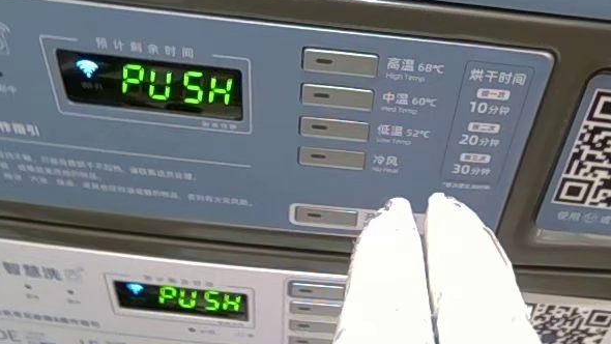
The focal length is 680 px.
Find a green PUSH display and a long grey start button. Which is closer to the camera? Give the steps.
Green PUSH display: pixel (175, 85), depth ~ 26.0 cm
Long grey start button: pixel (327, 217), depth ~ 30.7 cm
Comparison: 26.0 < 30.7
Closer to the camera: green PUSH display
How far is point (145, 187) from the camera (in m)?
0.29
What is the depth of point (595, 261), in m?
0.34
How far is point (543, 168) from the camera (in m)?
0.29
